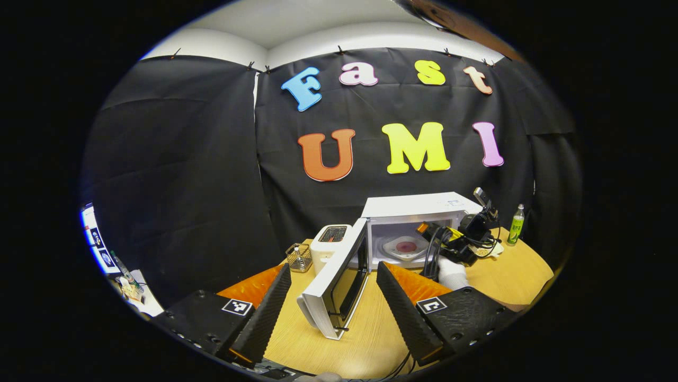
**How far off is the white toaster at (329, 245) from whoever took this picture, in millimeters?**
It's roughly 468 millimeters from the lens.

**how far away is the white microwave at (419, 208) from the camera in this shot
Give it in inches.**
Depth: 18.7 inches.

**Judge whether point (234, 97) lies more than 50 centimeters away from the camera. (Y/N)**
Y

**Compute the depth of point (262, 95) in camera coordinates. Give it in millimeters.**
Looks like 797 millimeters.

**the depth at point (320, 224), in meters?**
It's about 0.860 meters away.

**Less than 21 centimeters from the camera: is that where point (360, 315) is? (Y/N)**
N

